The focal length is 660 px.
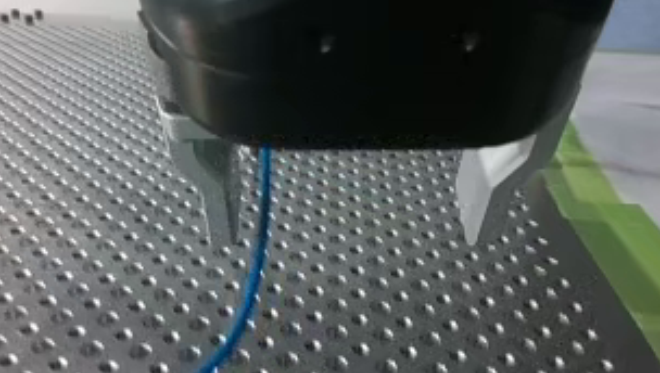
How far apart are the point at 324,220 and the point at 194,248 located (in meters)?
0.077

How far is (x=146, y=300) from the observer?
294mm

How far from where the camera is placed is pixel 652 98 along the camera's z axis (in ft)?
2.118

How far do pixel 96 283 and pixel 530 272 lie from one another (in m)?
0.213

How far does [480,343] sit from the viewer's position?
0.286 m

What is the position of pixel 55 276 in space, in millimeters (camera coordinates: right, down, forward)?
(-130, 43, 308)

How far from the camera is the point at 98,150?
17.47 inches

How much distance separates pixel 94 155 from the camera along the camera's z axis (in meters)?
0.437

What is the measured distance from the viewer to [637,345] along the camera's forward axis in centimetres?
28.7

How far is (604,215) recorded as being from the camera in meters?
0.397

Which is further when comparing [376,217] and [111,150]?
[111,150]

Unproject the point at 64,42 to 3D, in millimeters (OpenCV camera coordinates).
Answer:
(-282, -153, 694)

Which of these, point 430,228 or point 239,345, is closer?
point 239,345

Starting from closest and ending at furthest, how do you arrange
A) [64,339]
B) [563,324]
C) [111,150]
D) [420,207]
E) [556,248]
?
[64,339] < [563,324] < [556,248] < [420,207] < [111,150]

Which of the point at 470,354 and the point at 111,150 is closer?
the point at 470,354

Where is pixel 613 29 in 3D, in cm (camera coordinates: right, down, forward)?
(39.4, -21.9, 95.0)

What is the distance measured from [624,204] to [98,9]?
3.611 ft

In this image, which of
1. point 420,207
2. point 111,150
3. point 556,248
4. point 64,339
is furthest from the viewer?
point 111,150

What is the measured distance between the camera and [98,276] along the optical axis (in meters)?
0.310

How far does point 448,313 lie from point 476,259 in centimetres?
5.4

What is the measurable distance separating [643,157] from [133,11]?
3.344ft

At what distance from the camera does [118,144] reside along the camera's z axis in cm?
45.5

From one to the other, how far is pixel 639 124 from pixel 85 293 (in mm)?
475
